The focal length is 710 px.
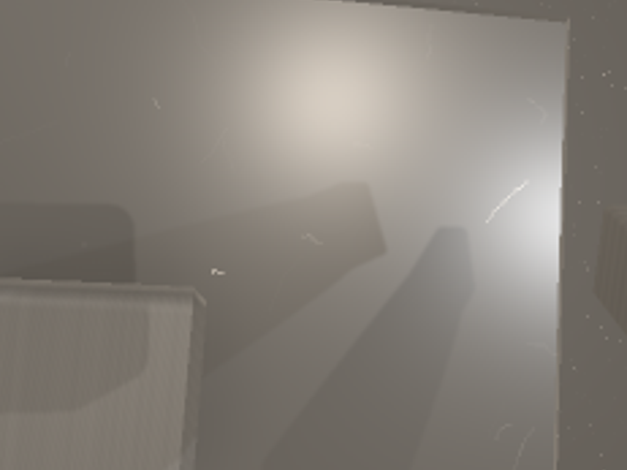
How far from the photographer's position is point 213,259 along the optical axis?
0.470 ft

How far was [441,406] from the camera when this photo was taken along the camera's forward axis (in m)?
0.154

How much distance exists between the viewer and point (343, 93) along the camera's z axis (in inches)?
5.70

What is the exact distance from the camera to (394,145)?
148mm

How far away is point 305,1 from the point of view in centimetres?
14.2

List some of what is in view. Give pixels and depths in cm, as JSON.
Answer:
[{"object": "plug", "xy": [55, 398], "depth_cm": 12.5}]
